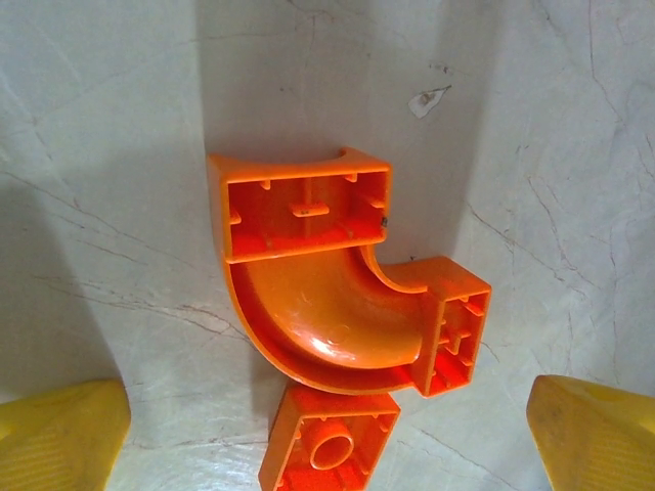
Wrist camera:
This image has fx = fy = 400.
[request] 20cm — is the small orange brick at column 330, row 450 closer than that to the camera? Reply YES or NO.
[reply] YES
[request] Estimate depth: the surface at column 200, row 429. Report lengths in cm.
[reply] about 10.4cm
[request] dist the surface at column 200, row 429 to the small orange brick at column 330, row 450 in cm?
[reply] about 3.6cm
